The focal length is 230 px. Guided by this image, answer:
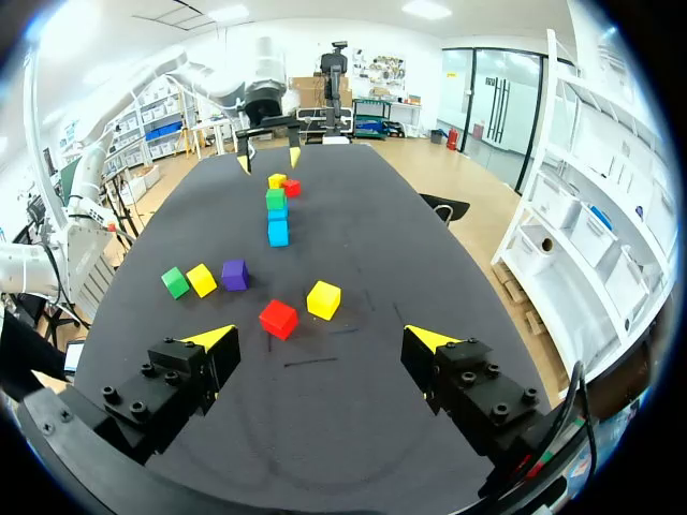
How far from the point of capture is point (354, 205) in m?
0.47

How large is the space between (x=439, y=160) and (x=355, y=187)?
3356 mm

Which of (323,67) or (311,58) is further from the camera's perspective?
(311,58)

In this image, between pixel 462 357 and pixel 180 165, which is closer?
pixel 462 357

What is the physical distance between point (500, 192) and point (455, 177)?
738 mm

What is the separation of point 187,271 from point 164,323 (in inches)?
3.97

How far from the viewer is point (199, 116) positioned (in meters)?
3.47

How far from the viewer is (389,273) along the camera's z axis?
32.6cm

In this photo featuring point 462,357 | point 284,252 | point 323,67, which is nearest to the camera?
point 462,357

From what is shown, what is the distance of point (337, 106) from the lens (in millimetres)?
2277

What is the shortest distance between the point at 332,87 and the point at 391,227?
2.47 meters

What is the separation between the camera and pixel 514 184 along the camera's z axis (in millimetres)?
2622

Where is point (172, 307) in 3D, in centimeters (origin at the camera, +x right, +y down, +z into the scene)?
(-22.8, 8.4, 26.5)

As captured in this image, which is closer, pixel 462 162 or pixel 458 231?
pixel 458 231

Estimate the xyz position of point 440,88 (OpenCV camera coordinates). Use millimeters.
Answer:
(2461, -3567, 3611)

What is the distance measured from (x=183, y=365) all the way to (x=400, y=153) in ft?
12.14

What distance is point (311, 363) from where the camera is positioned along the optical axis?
22.5cm

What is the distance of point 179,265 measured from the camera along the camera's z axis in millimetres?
329

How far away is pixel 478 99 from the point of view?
282.7 centimetres

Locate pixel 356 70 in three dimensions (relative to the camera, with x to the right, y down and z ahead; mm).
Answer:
(544, -3509, 3381)

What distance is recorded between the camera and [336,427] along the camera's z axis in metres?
0.17

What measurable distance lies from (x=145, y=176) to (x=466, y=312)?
12.515 ft

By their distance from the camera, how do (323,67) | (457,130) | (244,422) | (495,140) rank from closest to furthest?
(244,422), (323,67), (495,140), (457,130)
